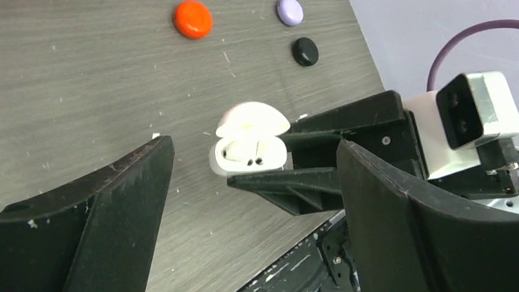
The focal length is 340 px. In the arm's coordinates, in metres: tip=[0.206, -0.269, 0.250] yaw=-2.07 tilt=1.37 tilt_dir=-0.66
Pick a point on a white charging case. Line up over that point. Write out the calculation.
White charging case: at (252, 122)
Spot straight below the gripper: (97, 205)
Error right in the image ≈ 0.027 m
Error up in the image ≈ 0.028 m
Image right, in the arm's axes = (cos(yaw), sin(yaw)) = (cos(-2.07), sin(-2.07)) = (-0.479, -0.878)
Image up, in the arm's axes = (-sin(yaw), cos(yaw)) = (0.878, -0.479)
Move = error right · image right + error up · image up = 0.027 · (-0.479, -0.878) + 0.028 · (0.878, -0.479) = (0.012, -0.037) m
Target = tip + move = (0.206, -0.269) + (0.012, -0.037) = (0.218, -0.306) m
Distance to move = √(0.012² + (-0.037)²) = 0.039 m
Lined up to begin with (within 0.02 m)? 0.039 ≥ 0.02, so no
